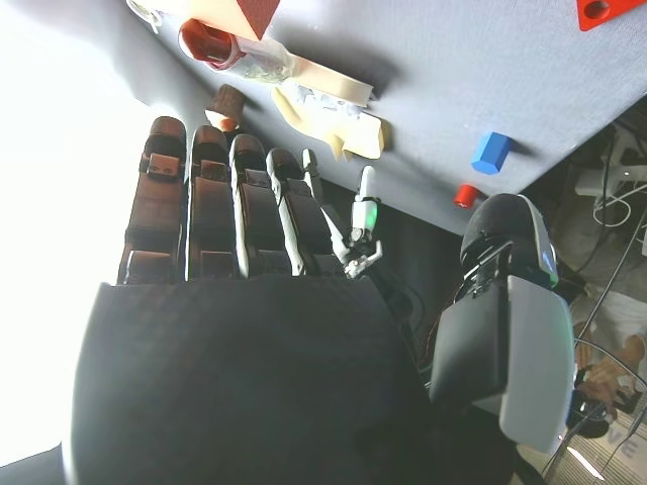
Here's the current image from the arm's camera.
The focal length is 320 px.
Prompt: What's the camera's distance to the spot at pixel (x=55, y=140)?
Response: Roughly 49.4 cm

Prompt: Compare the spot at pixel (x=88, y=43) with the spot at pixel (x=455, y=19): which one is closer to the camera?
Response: The spot at pixel (x=455, y=19)

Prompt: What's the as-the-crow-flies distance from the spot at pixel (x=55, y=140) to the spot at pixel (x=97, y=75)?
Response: Roughly 12.9 cm

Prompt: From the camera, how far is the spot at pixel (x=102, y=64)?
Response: Roughly 50.8 cm

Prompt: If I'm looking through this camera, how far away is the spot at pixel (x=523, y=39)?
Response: Roughly 24.2 cm

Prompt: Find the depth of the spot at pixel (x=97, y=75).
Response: Roughly 51.0 cm

